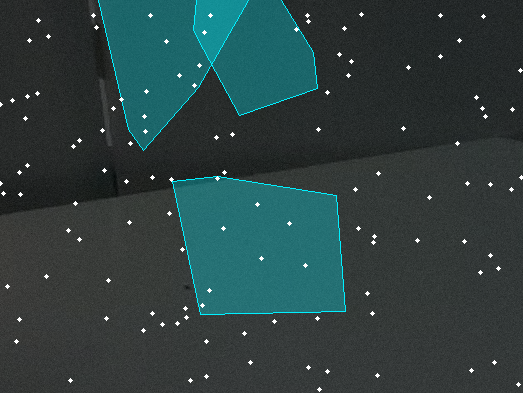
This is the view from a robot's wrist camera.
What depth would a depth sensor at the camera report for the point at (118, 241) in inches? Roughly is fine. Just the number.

30

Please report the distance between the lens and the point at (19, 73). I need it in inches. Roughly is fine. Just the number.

29

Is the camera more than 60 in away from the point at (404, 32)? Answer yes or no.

no

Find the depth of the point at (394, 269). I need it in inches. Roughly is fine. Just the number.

29

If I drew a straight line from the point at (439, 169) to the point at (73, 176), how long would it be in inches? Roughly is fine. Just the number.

12

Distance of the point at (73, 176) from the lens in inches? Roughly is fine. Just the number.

32

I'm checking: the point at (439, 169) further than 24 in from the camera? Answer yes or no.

yes

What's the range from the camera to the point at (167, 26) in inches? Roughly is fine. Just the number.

29

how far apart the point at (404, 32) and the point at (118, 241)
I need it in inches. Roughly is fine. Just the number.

11

